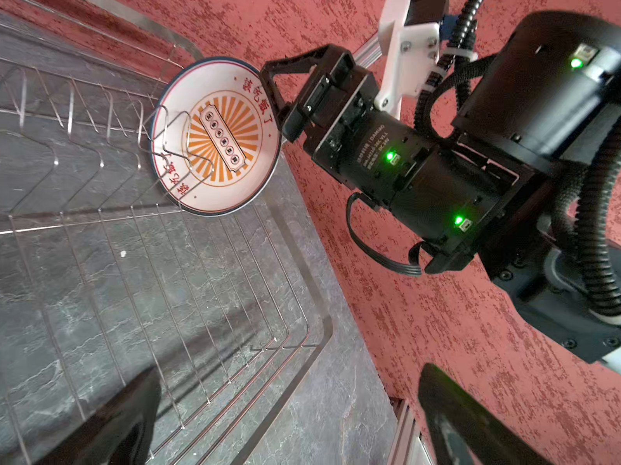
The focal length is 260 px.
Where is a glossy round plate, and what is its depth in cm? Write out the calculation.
Position in the image: (213, 131)
Endpoints: (190, 66), (235, 209)
Apparent span = sqrt((235 - 190)**2 + (209 - 66)**2) = 150 px
Real span ~ 17.7 cm
Depth = focal length * real span / apparent span = 260 * 17.7 / 150 = 30.7 cm
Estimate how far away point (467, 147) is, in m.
0.16
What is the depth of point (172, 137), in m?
0.34
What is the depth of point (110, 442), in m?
0.07
